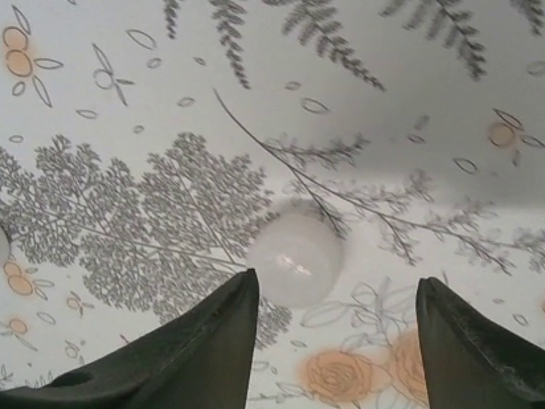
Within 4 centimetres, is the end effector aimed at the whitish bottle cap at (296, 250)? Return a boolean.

True

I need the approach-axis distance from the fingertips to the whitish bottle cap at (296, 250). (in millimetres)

31 millimetres

